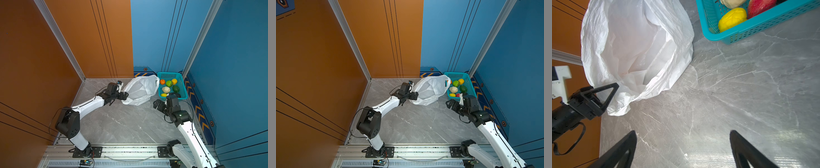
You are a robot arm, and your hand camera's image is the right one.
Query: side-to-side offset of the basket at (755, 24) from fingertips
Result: 12.5 cm right.
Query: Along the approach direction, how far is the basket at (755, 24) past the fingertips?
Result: 12.0 cm.
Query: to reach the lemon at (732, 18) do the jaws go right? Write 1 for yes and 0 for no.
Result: 1
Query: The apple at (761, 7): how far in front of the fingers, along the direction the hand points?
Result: 18.4 cm.
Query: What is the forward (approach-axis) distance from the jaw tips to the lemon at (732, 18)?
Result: 19.3 cm.
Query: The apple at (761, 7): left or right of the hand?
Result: Right.
